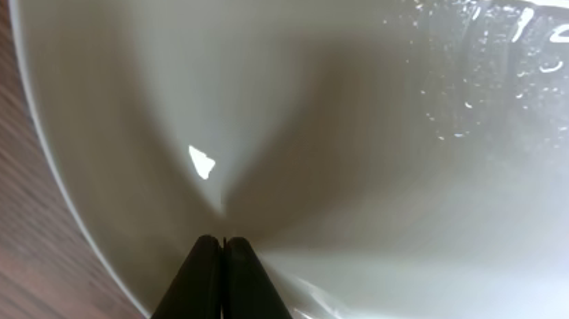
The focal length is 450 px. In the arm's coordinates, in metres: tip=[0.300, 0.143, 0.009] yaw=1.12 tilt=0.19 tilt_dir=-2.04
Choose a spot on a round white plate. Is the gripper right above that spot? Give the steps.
Round white plate: pixel (337, 49)
Where the gripper would land: (230, 210)
Offset right in the picture ~ 0.020 m
Offset up in the picture ~ 0.043 m
Picture right, in the arm's axes = (cos(yaw), sin(yaw)) = (cos(1.12), sin(1.12)) = (0.436, 0.900)
Picture up, in the arm's axes = (-sin(yaw), cos(yaw)) = (-0.900, 0.436)
Move = offset right * picture right + offset up * picture up = 0.020 * (0.436, 0.900) + 0.043 * (-0.900, 0.436) = (-0.030, 0.037) m
Goal = tip + move = (0.300, 0.143) + (-0.030, 0.037) = (0.270, 0.180) m
Distance to move = sqrt((-0.030)**2 + 0.037**2) = 0.048 m
Lined up (within 0.02 m)? 0.048 >= 0.02, so no
